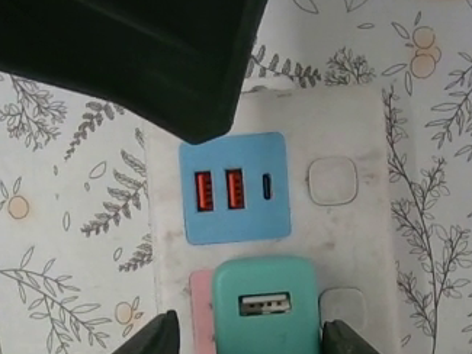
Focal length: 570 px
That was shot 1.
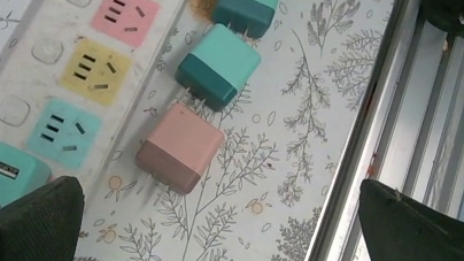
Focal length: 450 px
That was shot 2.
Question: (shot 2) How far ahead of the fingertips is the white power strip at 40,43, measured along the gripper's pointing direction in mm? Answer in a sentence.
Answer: Along where the gripper points, the separation between its tips and the white power strip at 40,43 is 130 millimetres.

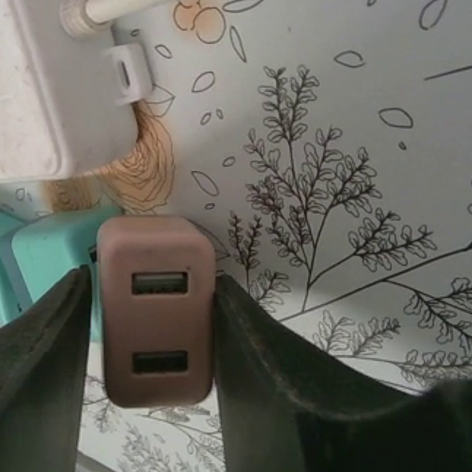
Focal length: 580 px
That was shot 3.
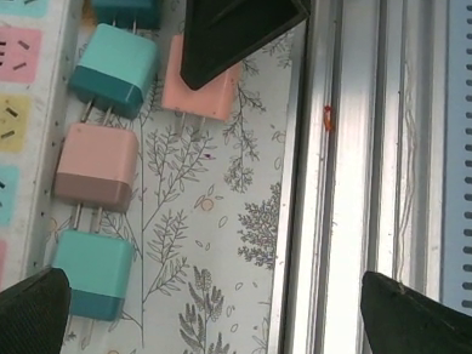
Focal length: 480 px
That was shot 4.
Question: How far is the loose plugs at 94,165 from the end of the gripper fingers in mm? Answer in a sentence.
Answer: Distance from the claw tips to the loose plugs at 94,165 is estimated at 146 millimetres.

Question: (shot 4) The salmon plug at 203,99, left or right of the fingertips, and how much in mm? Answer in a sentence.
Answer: Laterally, the salmon plug at 203,99 lies away from the gripper tips by 7 millimetres left.

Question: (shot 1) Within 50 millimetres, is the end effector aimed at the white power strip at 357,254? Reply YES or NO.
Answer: YES.

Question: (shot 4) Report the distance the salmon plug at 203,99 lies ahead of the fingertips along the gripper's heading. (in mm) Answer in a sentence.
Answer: In the gripper's forward direction, the gap from the tips to the salmon plug at 203,99 measures 154 millimetres.

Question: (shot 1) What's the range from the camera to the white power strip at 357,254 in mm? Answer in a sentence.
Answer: The white power strip at 357,254 appears at a camera distance of 182 millimetres.

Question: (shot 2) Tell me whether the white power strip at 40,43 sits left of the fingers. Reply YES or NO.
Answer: YES.

